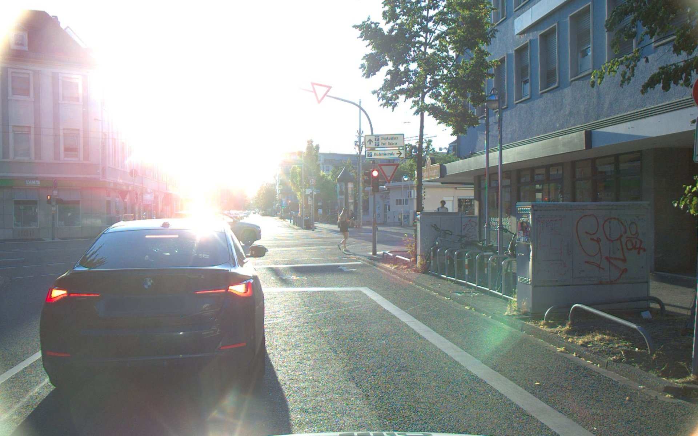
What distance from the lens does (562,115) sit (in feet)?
57.1

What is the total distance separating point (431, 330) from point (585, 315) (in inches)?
100

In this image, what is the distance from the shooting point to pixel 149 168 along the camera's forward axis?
192ft

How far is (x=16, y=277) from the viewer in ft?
52.7

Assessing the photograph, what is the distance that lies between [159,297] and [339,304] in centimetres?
582

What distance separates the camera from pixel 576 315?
8.79 metres

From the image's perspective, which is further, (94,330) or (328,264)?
(328,264)

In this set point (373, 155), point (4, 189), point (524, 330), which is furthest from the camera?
point (4, 189)

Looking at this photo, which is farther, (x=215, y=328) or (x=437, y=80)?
(x=437, y=80)

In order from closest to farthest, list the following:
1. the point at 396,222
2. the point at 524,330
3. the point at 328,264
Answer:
1. the point at 524,330
2. the point at 328,264
3. the point at 396,222

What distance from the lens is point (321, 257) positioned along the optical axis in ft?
68.5

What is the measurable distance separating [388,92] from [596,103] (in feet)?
18.3

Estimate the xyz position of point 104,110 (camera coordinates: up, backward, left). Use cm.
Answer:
(702, -4175, 1782)

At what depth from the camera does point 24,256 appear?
23160 mm

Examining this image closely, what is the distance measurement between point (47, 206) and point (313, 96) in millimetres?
25430

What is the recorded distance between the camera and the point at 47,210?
127 ft

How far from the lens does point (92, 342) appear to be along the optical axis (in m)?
4.39

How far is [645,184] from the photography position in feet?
45.2

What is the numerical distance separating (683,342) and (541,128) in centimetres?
1309

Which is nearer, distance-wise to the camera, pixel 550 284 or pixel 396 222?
pixel 550 284

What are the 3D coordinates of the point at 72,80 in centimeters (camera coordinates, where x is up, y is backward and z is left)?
(866, -3983, 1913)

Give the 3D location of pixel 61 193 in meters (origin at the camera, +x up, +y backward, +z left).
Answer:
(1.32, -39.03, 19.48)

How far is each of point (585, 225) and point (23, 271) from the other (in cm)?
1659
